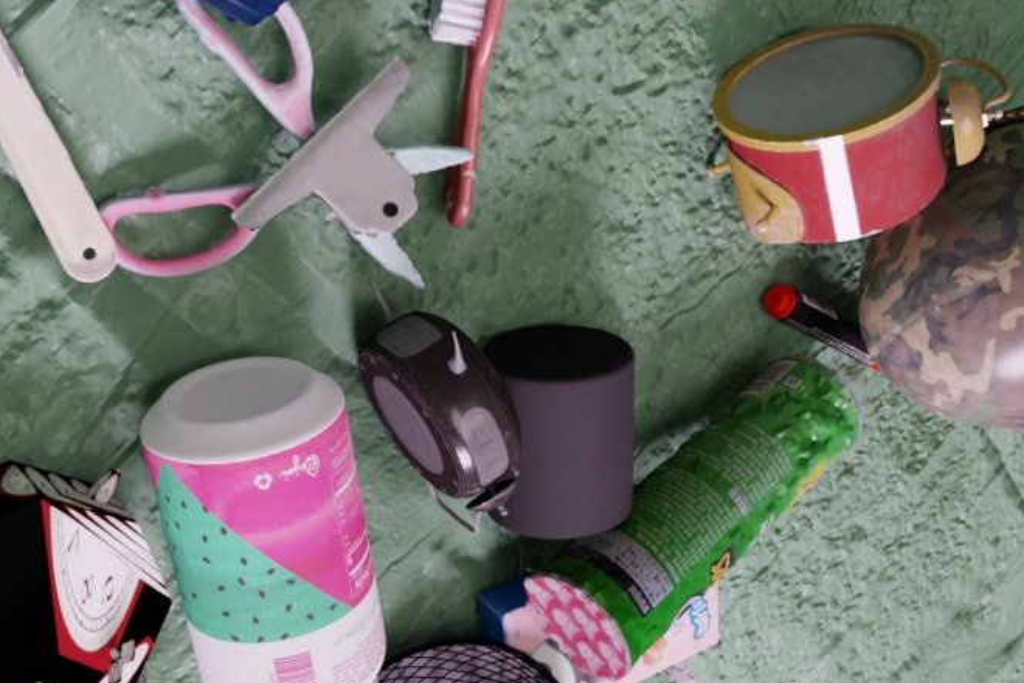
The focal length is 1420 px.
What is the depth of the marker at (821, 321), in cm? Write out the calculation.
Edge pixels: (761, 303), (880, 368)
Actual size across the line of sight ≈ 8.4 cm
Size in pixels = √((880 − 761)² + (368 − 303)²) = 136 px
Distance from the camera = focal length × actual size ÷ size in pixels = 1420 × 8.4 ÷ 136 = 87.7 cm
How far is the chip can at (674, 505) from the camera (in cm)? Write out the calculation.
Edge pixels: (556, 646), (849, 392)
Actual size across the line of sight ≈ 21.7 cm
Size in pixels = √((849 − 556)² + (646 − 392)²) = 388 px
Distance from the camera = focal length × actual size ÷ size in pixels = 1420 × 21.7 ÷ 388 = 79.4 cm
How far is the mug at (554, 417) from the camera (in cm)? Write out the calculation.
Edge pixels: (559, 324), (559, 539)
Actual size across the line of sight ≈ 11.3 cm
Size in pixels = 539 − 324 = 215 px
Distance from the camera = focal length × actual size ÷ size in pixels = 1420 × 11.3 ÷ 215 = 74.6 cm
